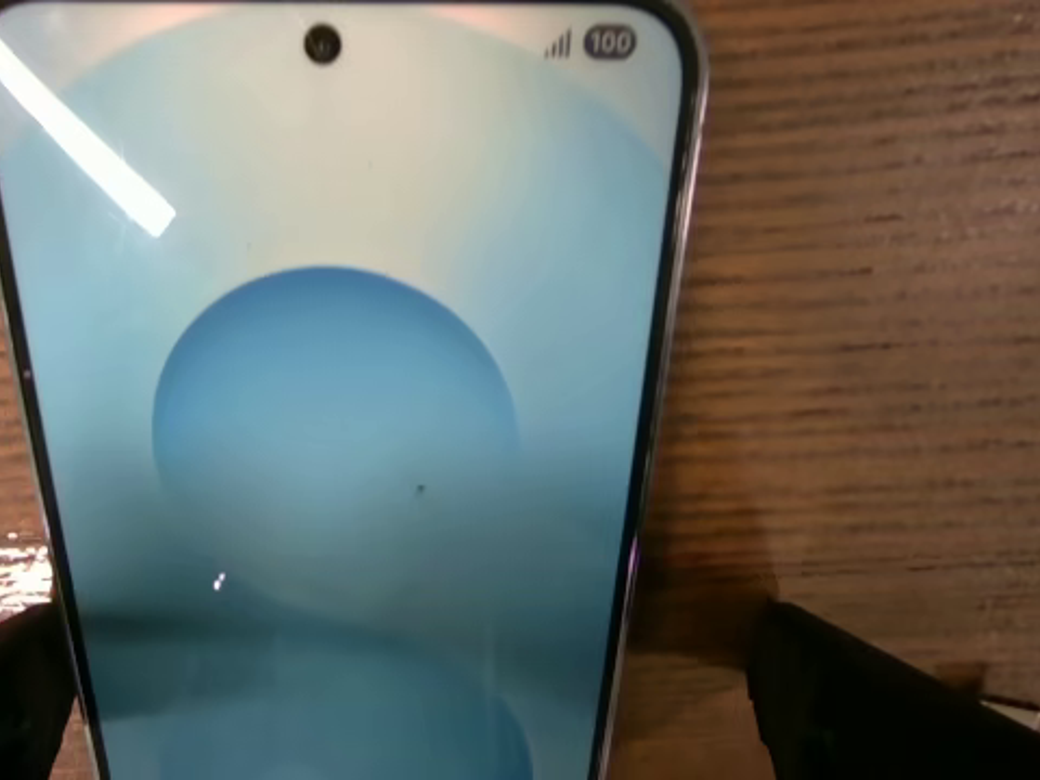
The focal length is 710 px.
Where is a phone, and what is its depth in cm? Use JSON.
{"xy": [336, 202], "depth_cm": 7.1}
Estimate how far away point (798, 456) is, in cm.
9.0
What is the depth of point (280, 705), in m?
0.09
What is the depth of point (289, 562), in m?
0.09
